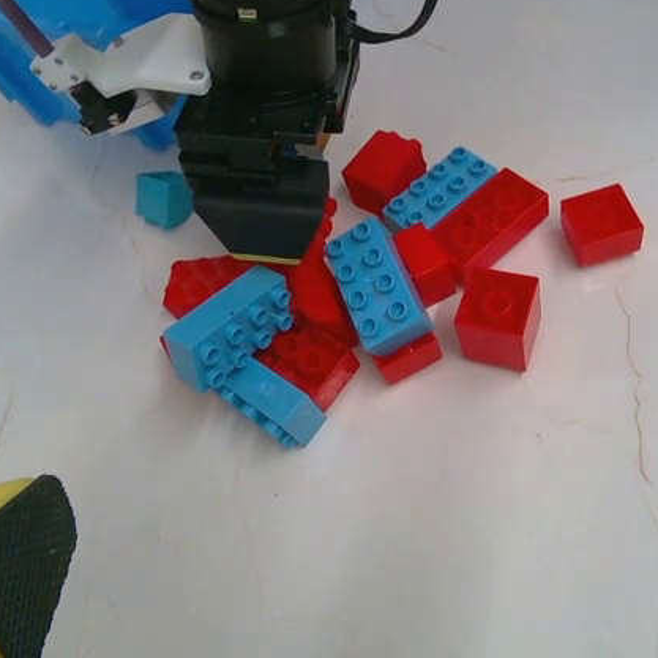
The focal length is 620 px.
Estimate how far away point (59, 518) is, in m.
0.092
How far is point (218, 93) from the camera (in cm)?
26.4
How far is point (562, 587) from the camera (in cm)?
25.0
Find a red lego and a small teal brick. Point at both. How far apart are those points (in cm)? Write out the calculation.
Red lego: at (497, 317), depth ≈ 27.9 cm
Small teal brick: at (388, 317), depth ≈ 29.3 cm
Difference in the image plane ≈ 4.8 cm
Depth difference = 29.3 − 27.9 = 1.4 cm
Distance = √(difference in the image plane² + depth difference²) = √(4.8² + 1.4²) = 5.0 cm
